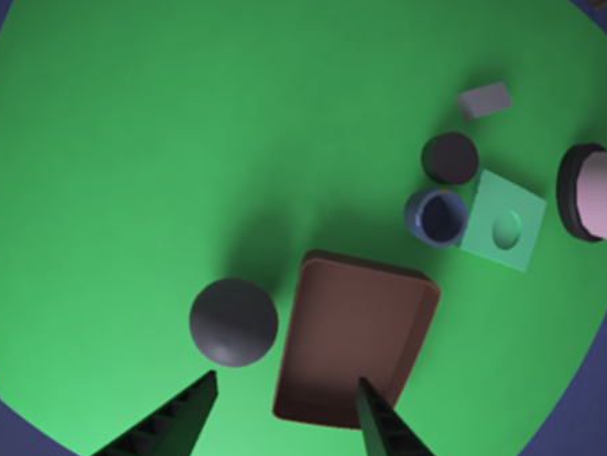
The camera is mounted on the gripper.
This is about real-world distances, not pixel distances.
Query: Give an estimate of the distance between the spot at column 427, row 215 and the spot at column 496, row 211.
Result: 5.6 centimeters
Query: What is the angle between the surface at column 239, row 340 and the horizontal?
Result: 22°
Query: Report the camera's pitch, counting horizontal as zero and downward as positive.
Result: 81°
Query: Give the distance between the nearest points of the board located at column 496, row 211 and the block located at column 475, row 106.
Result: 3.5 centimeters
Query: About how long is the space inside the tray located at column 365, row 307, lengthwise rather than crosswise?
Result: 13.1 centimeters
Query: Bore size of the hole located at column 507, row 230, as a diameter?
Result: 3.0 centimeters
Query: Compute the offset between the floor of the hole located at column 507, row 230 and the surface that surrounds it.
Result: 0.6 centimeters
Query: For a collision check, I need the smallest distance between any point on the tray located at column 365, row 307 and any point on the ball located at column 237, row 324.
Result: 0.6 centimeters
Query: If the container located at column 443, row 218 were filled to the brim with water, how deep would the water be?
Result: 2.3 centimeters
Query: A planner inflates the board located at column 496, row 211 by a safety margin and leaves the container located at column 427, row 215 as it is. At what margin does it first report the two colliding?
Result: 1.1 centimeters
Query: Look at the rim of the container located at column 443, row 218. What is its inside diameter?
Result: 3.0 centimeters
